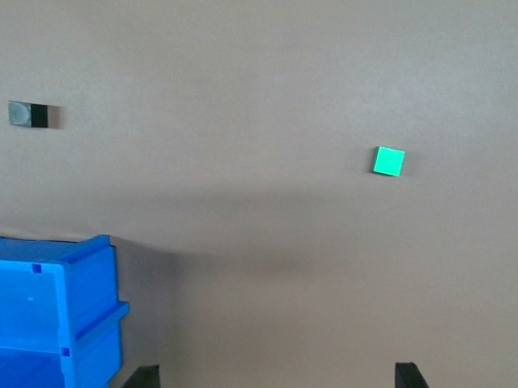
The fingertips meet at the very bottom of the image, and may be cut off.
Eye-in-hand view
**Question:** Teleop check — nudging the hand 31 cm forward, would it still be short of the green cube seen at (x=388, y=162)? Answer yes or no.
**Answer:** Yes

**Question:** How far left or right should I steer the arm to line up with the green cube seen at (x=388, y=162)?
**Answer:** Probably 13.0 cm right.

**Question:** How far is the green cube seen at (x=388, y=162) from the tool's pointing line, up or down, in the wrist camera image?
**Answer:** 10.2 cm up in the tool frame.

